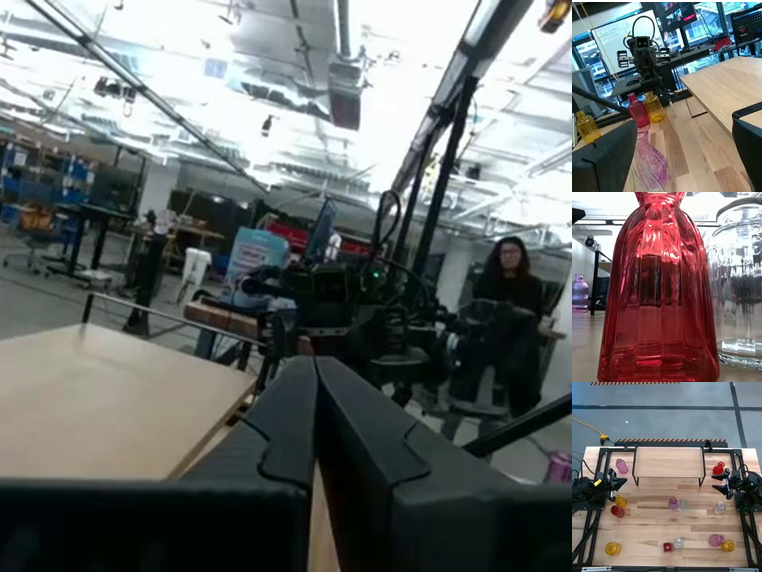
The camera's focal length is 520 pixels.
Find which of the surface at (168, 260) and the surface at (374, 65) lies farther from the camera. Answer in JSON.
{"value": "surface at (168, 260)"}
Estimate the distance between the camera and the surface at (74, 77). In centimetres, please. No need to be exact. Answer in JSON.
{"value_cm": 462}
how far away is the surface at (472, 200) from the camera in this shot
In centimetres, please. No need to be exact. Answer in JSON.
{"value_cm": 482}
I'd like to know the distance between the surface at (316, 184) and the surface at (74, 77). In centimetres, please. No need to be exact. Answer in JSON.
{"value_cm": 244}
how far between the surface at (472, 200) and the surface at (146, 282)
In centimetres, please. No need to be exact. Answer in JSON.
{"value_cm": 316}
Give the depth of the surface at (146, 282) relative to the camera. In centimetres, please. No need to be exact. Answer in JSON.
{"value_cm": 491}
